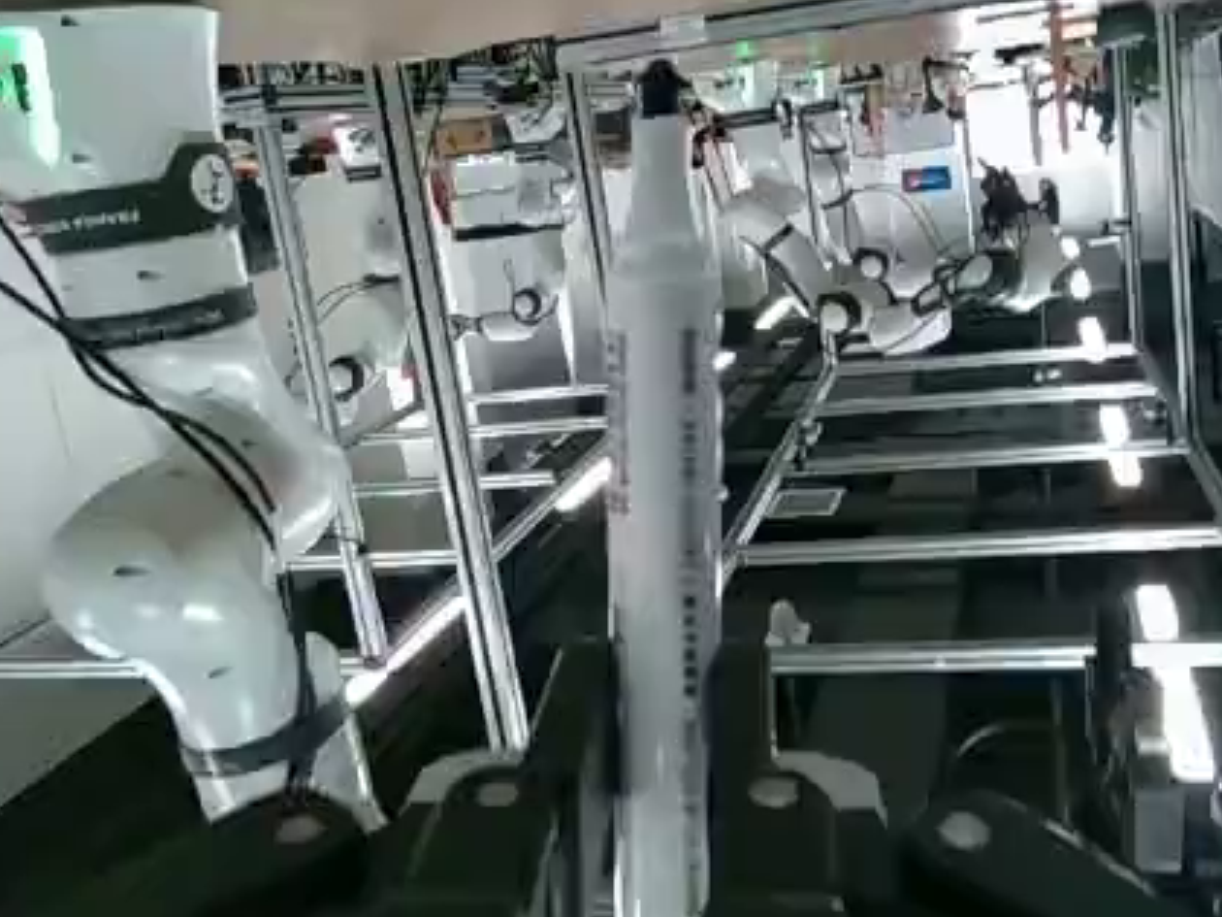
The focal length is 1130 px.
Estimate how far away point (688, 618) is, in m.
0.139
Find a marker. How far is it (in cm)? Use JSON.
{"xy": [661, 286], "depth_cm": 13.4}
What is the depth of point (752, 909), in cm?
8.5
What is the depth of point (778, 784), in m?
0.109
